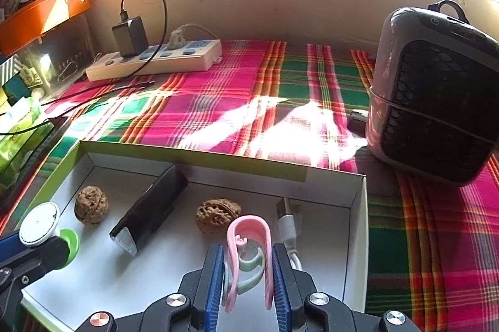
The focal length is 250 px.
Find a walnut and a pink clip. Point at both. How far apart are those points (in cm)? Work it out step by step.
Walnut: pixel (214, 215), depth ≈ 15.0 cm
Pink clip: pixel (246, 228), depth ≈ 13.0 cm
Gap in the image plane ≈ 1.9 cm
Depth gap = 15.0 − 13.0 = 2.0 cm
Straight-line distance = √(gap in the image plane² + depth gap²) = √(1.9² + 2.0²) = 2.8 cm
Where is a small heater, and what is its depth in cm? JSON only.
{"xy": [443, 92], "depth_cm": 12.0}
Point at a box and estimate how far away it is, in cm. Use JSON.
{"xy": [109, 280], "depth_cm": 15.0}
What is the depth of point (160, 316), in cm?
6.7
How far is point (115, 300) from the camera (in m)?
0.141
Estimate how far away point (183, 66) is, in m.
0.333
